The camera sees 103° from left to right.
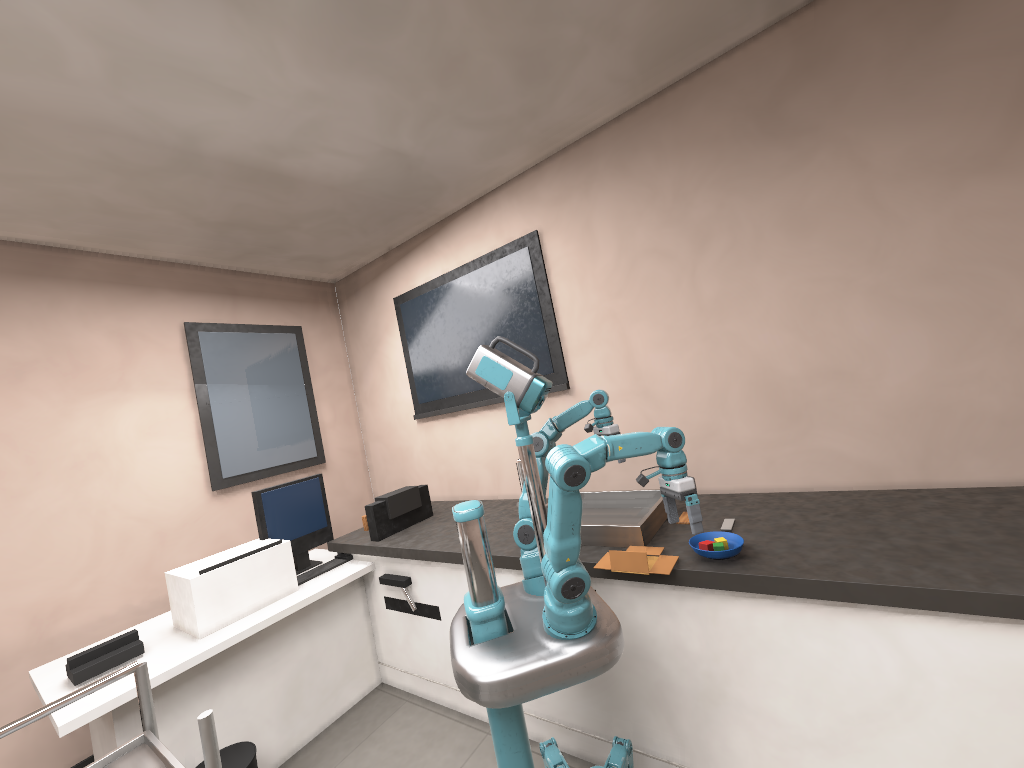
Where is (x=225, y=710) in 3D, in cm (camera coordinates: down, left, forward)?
(152.4, 133.7, 190.2)

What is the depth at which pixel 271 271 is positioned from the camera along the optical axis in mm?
3380

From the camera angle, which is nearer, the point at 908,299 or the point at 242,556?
the point at 908,299

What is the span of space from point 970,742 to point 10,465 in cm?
402.9

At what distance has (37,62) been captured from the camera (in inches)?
54.38

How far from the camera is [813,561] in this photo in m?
1.282

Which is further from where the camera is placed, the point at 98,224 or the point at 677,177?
the point at 98,224

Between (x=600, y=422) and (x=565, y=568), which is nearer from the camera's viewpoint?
(x=565, y=568)

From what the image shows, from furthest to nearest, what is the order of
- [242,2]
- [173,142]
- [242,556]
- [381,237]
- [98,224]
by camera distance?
[381,237]
[98,224]
[242,556]
[173,142]
[242,2]

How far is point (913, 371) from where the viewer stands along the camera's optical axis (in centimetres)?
167.5

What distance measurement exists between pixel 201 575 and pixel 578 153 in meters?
2.983

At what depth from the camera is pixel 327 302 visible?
12.547ft

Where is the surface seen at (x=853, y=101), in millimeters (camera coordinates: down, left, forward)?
(-1188, -1436, 1713)

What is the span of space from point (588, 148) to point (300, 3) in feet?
5.064

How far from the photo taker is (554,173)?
251.6cm

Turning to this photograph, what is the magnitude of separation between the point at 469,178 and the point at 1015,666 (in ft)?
9.746

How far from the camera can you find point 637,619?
5.074ft

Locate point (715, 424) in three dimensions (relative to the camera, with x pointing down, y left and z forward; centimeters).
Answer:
(21.0, -105.6, 211.5)

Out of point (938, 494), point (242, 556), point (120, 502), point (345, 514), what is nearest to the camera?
point (938, 494)

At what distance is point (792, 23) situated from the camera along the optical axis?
1.806m

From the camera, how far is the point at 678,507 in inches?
79.53

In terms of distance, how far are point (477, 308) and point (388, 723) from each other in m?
2.500

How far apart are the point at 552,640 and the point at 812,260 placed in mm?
1908
